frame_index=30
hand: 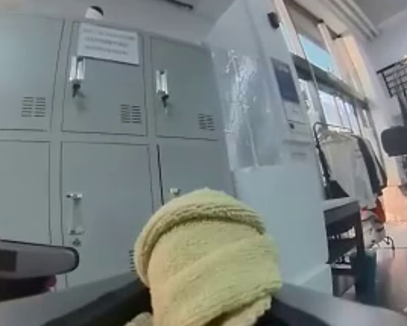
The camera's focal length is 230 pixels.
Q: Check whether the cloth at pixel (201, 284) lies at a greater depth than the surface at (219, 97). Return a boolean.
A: False
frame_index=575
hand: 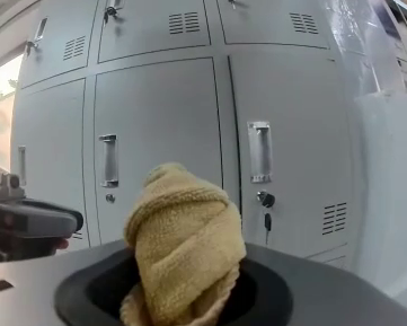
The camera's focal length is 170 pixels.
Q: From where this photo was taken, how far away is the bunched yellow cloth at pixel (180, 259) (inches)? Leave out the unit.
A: 2.4
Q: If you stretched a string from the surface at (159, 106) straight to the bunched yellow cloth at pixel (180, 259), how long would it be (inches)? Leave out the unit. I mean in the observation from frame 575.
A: 12.1
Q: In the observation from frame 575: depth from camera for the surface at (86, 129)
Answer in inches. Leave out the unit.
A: 12.3
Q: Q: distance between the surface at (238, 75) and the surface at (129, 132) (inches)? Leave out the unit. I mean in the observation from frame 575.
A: 9.7
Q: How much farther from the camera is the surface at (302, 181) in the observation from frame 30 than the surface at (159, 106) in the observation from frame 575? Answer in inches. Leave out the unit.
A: 28.8
